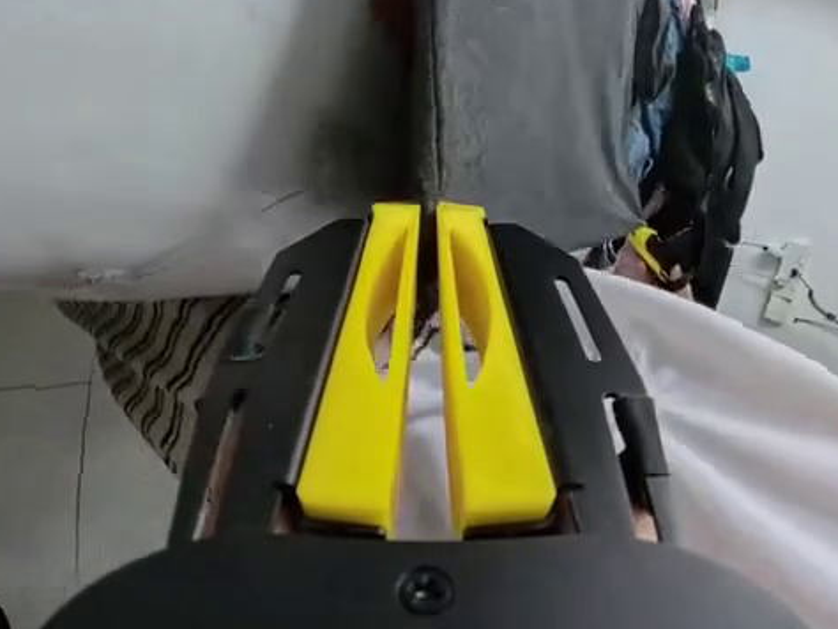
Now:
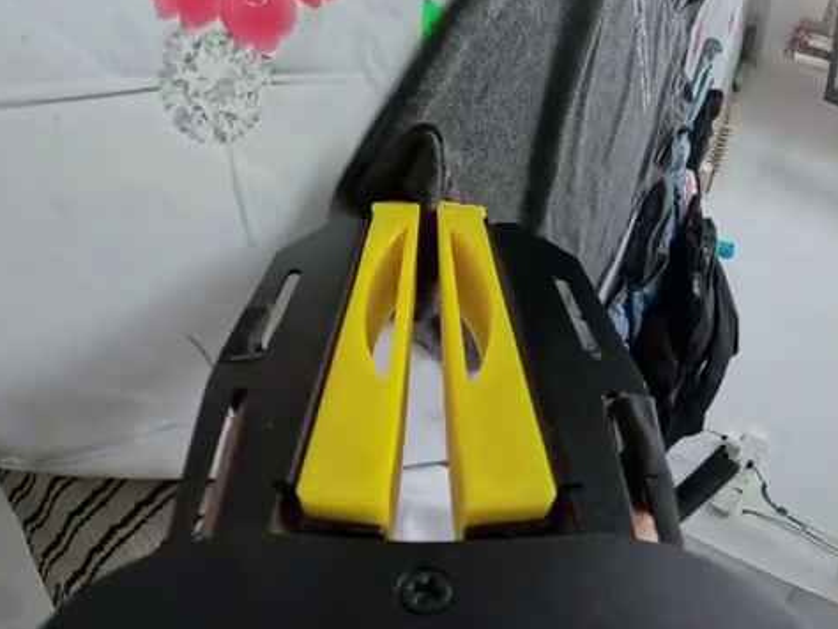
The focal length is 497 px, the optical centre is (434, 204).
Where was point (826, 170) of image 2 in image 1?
out of view
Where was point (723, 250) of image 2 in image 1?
[737, 62]
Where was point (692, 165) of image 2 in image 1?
out of view
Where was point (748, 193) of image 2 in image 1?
[756, 1]
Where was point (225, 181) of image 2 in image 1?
[238, 6]
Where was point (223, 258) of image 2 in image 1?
[249, 68]
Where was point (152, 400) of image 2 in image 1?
[217, 196]
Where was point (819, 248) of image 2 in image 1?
[835, 51]
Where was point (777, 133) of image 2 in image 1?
out of view
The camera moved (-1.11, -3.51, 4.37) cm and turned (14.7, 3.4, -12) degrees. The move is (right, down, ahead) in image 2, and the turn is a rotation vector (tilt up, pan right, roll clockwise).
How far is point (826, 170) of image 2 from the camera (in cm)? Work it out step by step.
Same point in image 1: out of view, so can't triangulate
Depth ≈ 180.0 cm
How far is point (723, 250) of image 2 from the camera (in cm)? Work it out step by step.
Same point in image 1: (737, 62)
Lens distortion: too large to triangulate
Depth ≈ 173.4 cm
